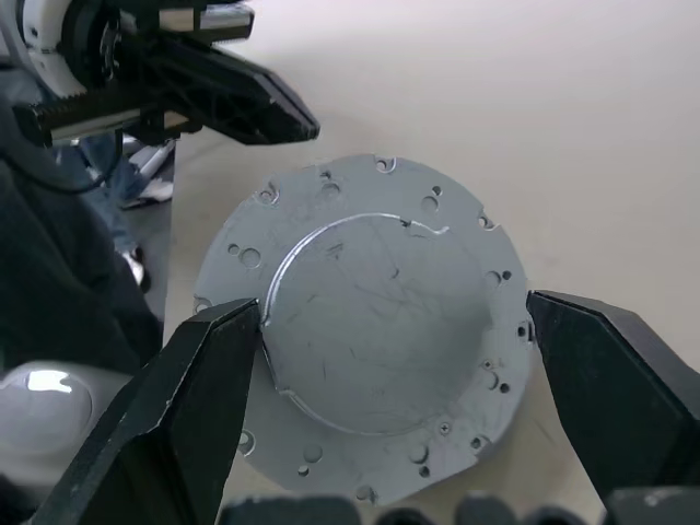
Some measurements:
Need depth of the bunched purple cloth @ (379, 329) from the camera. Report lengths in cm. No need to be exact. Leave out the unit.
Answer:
can't see any bunched purple cloth
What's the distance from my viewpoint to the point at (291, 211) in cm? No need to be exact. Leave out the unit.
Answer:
11
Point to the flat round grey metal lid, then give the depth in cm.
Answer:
(372, 338), 10 cm
